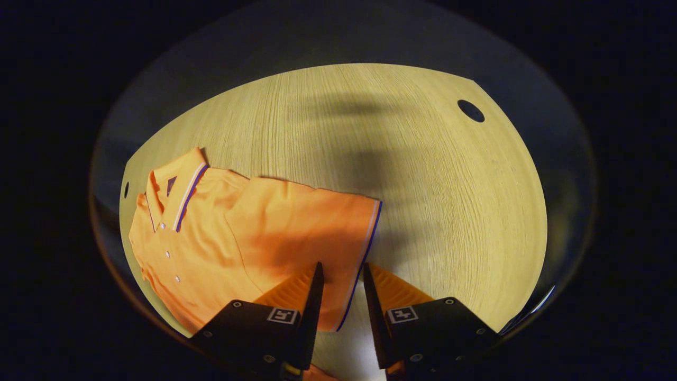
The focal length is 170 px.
Q1. Where in the image can you see an orange polo shirt?
A1. (238, 238)

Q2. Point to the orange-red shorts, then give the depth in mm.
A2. Not in the image.

Q3. Locate the wooden table and estimate the distance from the camera (mm).
A3. (423, 174), 153 millimetres

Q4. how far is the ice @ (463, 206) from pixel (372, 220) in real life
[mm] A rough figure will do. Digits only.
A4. Not visible.

Q5. How much is the distance from pixel (226, 218) to pixel (220, 172)? [mm] A rough figure will do. Digits only.
A5. 61

Q6. So how far away from us is pixel (408, 129) in this picture? [mm] A rough figure will do. Digits only.
A6. 167

